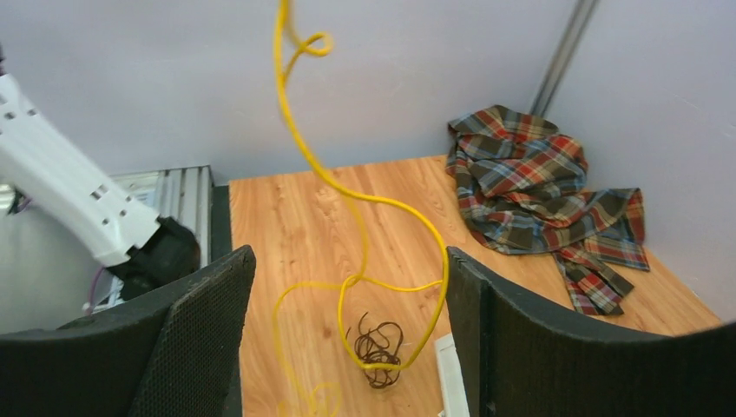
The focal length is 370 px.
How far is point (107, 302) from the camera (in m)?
0.510
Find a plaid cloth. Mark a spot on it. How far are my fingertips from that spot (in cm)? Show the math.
Where the fingertips would meet: pixel (349, 255), depth ≈ 14.9 cm
Plaid cloth: pixel (517, 165), depth ≈ 70.7 cm
Ahead = object depth - fingertip depth = 70.7 - 14.9 = 55.8 cm
Right of the fingertips ≈ 29.7 cm
Down from the fingertips ≈ -9.7 cm
Distance = √(ahead² + right² + down²) = √(55.8² + 29.7² + (-9.7)²) = 64.0 cm
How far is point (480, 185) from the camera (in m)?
0.696
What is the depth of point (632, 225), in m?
0.667
